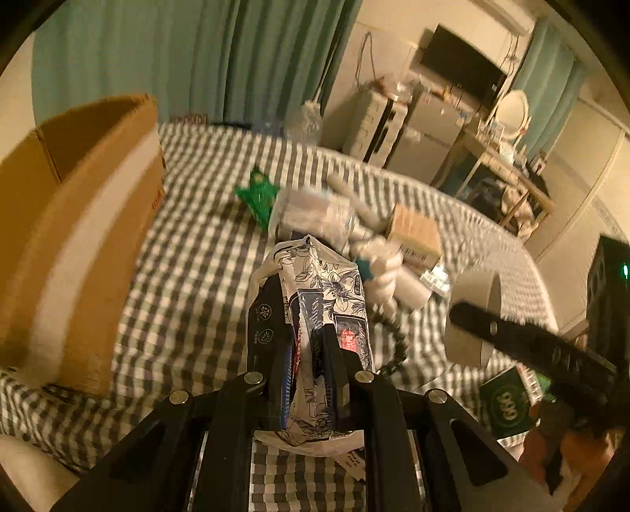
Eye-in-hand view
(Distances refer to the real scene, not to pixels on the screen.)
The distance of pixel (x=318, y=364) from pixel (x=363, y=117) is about 1596 millimeters.
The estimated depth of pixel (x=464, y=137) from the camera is 1387 millimeters.
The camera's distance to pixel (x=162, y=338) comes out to 191 millimeters.
